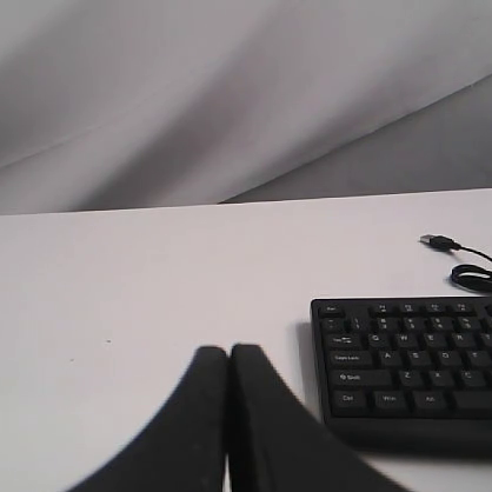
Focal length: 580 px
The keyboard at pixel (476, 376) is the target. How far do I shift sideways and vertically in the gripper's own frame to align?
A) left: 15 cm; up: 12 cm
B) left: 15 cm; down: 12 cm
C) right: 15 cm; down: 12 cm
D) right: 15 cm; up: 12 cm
C
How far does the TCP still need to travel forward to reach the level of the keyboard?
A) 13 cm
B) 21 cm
B
